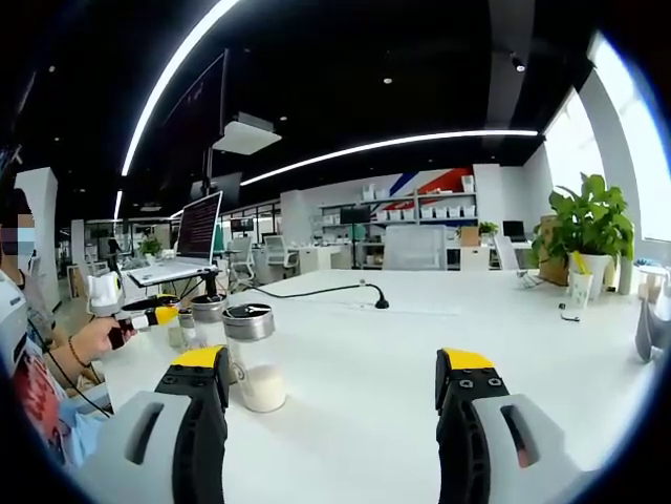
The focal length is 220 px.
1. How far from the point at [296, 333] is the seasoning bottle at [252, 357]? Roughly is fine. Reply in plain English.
Around 247 millimetres.
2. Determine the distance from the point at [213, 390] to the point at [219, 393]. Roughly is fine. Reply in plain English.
Just about 9 millimetres.
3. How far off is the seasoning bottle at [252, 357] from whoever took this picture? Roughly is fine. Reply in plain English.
The depth is 191 millimetres.
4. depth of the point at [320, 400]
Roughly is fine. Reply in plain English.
I'd estimate 220 millimetres.
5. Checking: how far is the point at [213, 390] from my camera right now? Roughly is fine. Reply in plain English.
The depth is 67 millimetres.
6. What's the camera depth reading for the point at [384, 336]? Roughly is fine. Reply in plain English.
It's about 392 millimetres away.
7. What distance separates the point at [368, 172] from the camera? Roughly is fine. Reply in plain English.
5350 millimetres, roughly.
